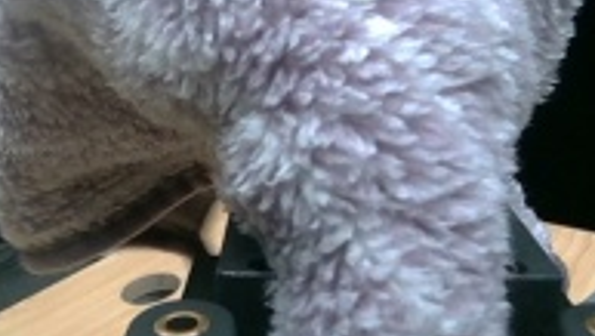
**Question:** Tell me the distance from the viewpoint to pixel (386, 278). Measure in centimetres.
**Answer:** Roughly 7.0 cm from the viewpoint.

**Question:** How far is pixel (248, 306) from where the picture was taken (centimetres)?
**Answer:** 7.7 cm from the camera.

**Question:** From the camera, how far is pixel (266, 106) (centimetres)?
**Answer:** It's 7.5 cm away.

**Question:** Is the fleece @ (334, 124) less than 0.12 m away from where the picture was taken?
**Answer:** Yes.

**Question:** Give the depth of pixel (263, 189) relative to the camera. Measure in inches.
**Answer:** The depth is 2.9 in.

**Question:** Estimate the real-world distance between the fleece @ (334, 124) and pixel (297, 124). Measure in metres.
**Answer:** 0.004 m

